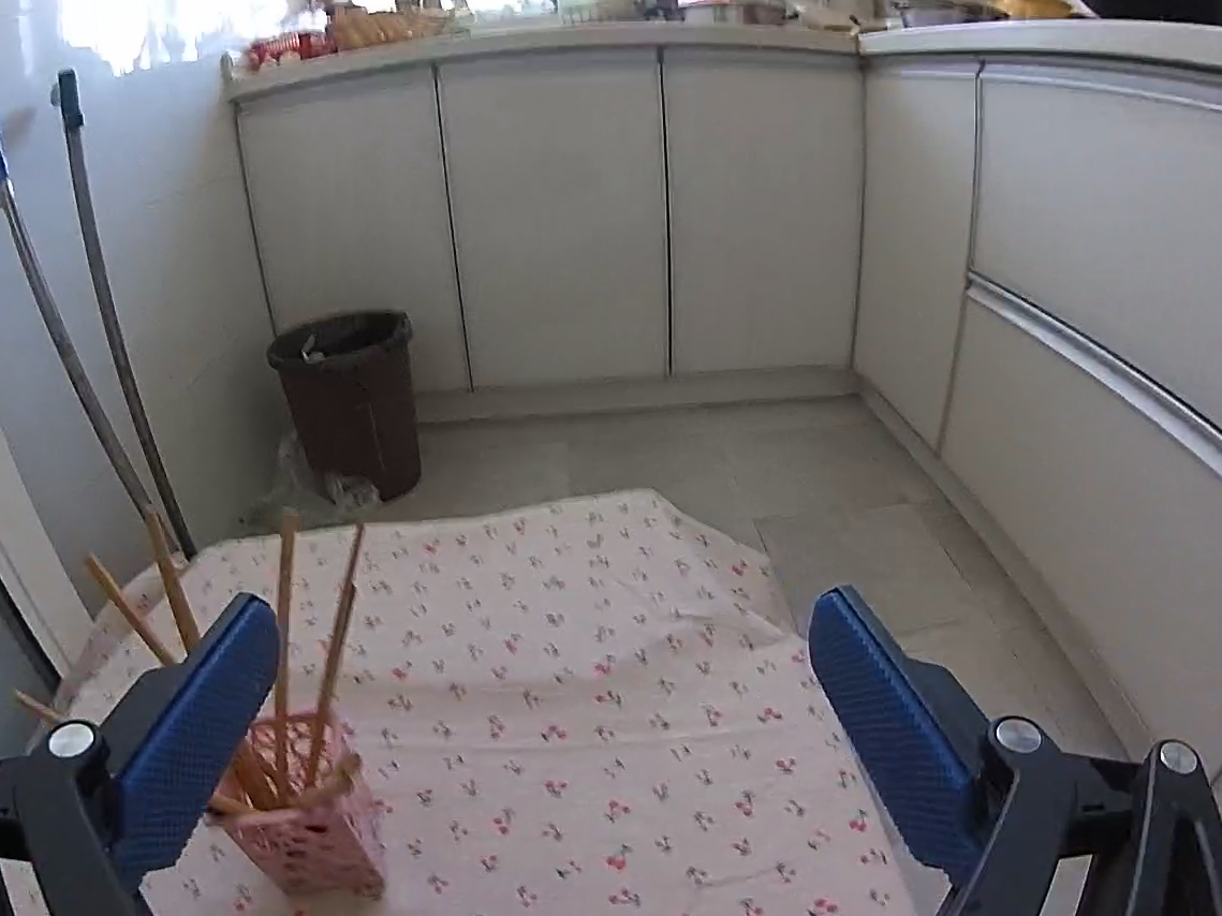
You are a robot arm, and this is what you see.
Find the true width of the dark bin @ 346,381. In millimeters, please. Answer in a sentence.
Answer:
To fit around the dark bin @ 346,381, the fingers should spread 217 millimeters.
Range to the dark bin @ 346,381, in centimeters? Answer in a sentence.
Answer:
From the lens, the dark bin @ 346,381 is about 102.6 centimeters away.
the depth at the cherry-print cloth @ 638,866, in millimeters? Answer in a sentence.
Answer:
The camera is separated from the cherry-print cloth @ 638,866 by 321 millimeters.
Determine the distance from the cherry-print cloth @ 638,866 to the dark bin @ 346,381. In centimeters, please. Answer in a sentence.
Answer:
The actual distance between the cherry-print cloth @ 638,866 and the dark bin @ 346,381 is close to 86.0 centimeters.
